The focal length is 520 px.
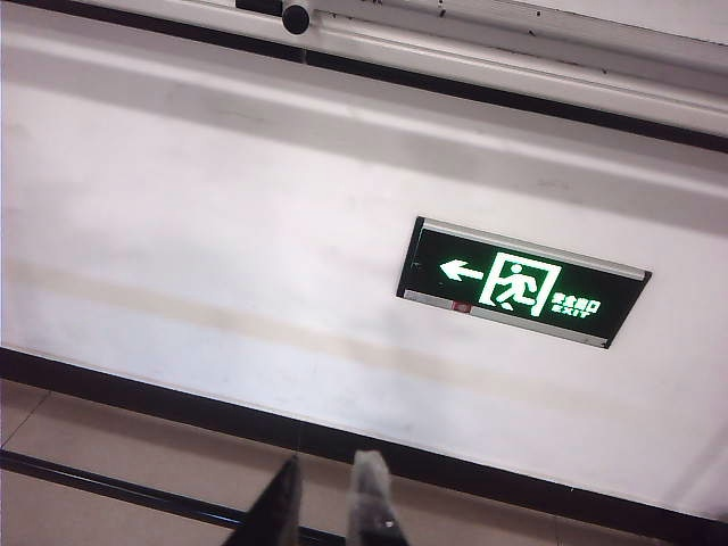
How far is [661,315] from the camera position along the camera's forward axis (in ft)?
2.642

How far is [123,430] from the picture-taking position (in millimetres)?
1101

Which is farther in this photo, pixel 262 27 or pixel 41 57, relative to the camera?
pixel 41 57

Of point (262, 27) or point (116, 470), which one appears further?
point (116, 470)

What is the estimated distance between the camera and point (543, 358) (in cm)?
88.5

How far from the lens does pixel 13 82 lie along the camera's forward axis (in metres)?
0.731

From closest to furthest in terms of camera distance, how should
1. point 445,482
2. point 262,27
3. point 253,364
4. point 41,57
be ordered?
point 262,27 < point 41,57 < point 253,364 < point 445,482

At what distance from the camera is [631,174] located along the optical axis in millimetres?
686

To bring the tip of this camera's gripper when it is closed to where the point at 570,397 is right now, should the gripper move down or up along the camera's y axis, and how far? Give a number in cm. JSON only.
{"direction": "down", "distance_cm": 18.9}

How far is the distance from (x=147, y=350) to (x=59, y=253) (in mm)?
242

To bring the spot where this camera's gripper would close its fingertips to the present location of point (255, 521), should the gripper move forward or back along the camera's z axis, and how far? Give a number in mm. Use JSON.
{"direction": "back", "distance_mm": 18}

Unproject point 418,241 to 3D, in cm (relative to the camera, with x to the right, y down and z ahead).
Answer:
(7.2, -4.5, 78.6)

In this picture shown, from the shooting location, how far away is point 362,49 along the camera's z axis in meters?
0.350

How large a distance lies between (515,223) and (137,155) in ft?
1.856

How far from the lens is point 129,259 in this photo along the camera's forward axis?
0.888m

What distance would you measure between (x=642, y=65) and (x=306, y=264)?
0.566 meters

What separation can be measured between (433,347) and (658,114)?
2.013 ft

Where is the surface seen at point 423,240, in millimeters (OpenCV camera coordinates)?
(81, -47, 785)

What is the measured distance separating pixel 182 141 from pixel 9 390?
30.90 inches

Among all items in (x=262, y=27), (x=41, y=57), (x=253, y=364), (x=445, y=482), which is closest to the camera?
(x=262, y=27)

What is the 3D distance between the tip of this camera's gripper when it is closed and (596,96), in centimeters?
32.7

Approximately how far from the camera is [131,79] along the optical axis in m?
0.702

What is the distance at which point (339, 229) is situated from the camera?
0.793 m

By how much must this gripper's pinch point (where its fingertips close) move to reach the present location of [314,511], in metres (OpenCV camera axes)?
(-0.100, 0.431, 0.918)

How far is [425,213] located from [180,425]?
0.752 meters

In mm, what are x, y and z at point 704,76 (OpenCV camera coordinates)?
(246, -143, 381)

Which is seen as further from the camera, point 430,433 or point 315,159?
point 430,433
